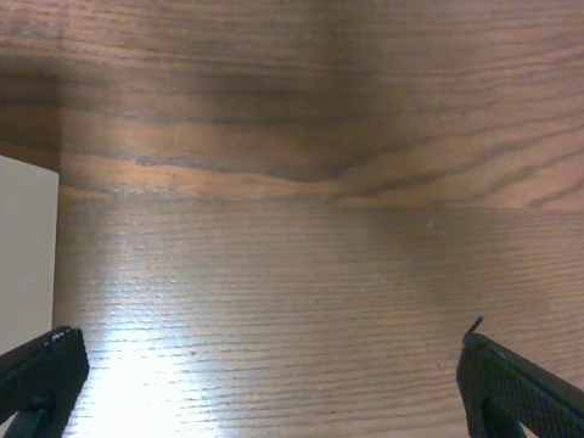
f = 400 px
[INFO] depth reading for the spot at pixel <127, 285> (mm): 224
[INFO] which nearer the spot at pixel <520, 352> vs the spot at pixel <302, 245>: spot at pixel <302, 245>
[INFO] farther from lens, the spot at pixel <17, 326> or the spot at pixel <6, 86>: spot at pixel <6, 86>
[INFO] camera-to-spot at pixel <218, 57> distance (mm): 236
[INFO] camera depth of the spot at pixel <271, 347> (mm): 245
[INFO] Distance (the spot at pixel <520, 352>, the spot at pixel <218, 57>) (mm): 286
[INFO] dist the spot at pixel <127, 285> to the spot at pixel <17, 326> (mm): 63
